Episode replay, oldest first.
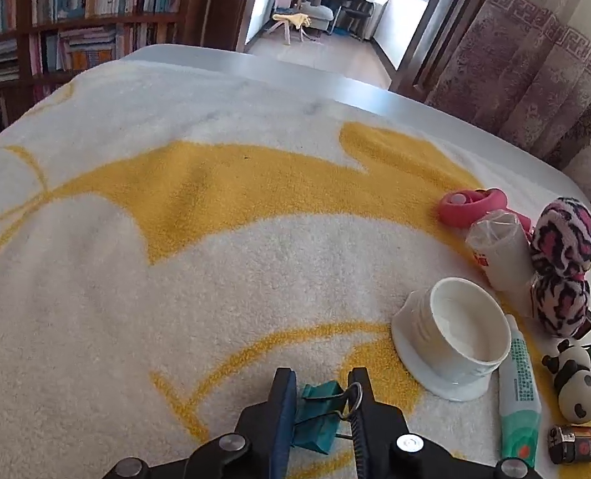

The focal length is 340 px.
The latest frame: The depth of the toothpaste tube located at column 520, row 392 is 12.8 cm.
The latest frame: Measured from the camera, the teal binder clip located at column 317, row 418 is 10.5 cm away.
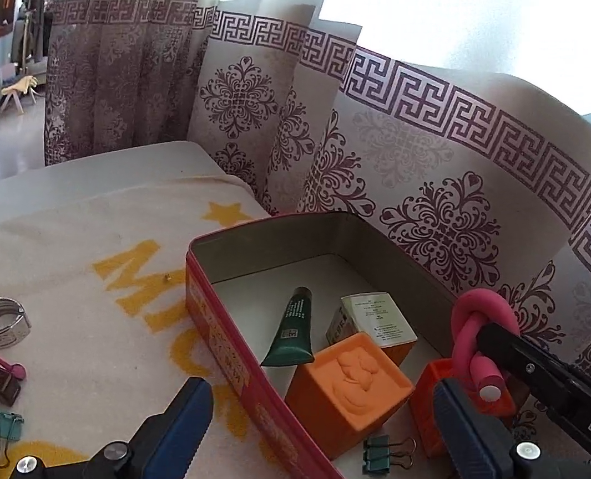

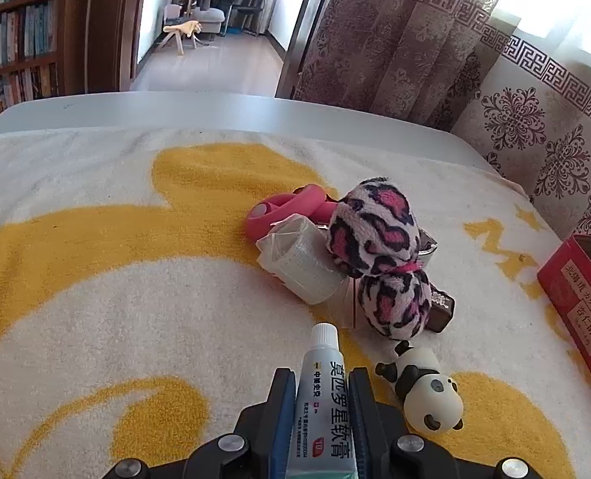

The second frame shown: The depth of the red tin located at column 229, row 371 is 21.4 cm.
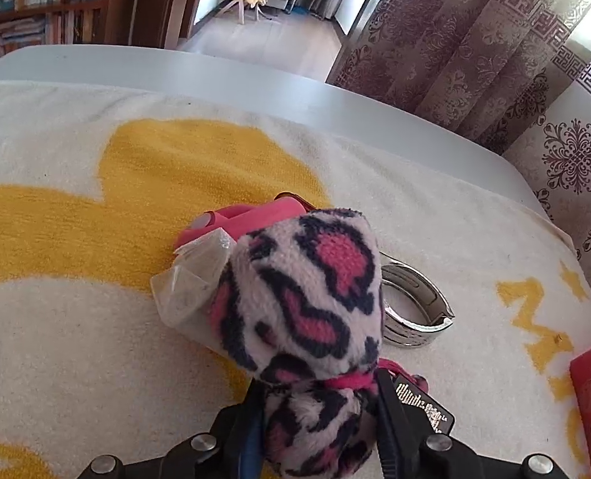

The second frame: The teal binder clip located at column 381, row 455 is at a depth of 18.5 cm.
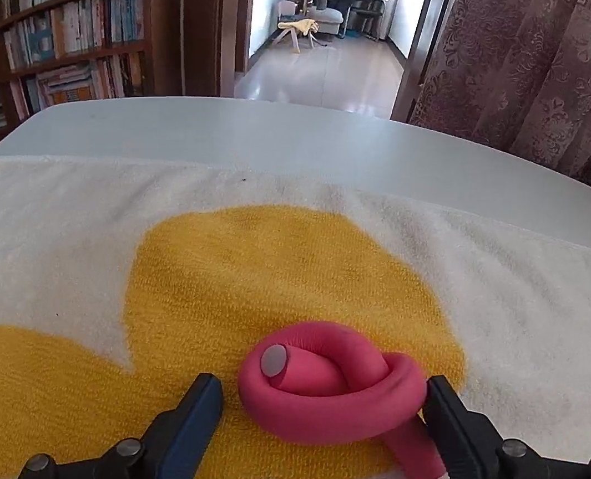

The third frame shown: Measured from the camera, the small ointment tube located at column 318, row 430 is 9.4 cm away.
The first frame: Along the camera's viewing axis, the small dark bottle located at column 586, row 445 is 10.9 cm out.
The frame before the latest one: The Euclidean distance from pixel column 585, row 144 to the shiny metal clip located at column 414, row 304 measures 44.1 cm.
